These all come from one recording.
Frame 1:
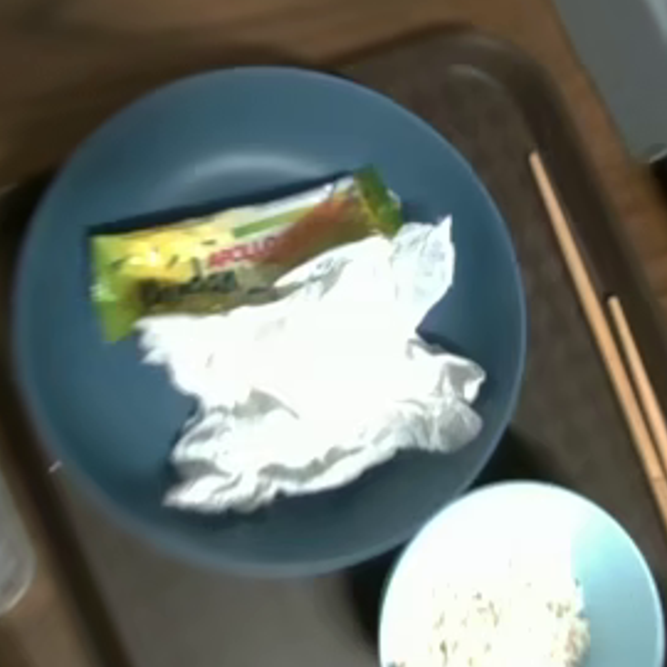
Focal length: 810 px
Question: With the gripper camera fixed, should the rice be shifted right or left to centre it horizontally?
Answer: Left

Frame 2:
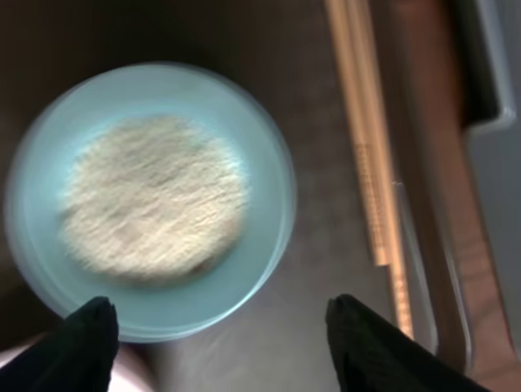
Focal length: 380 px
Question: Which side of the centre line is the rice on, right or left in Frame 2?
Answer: Left

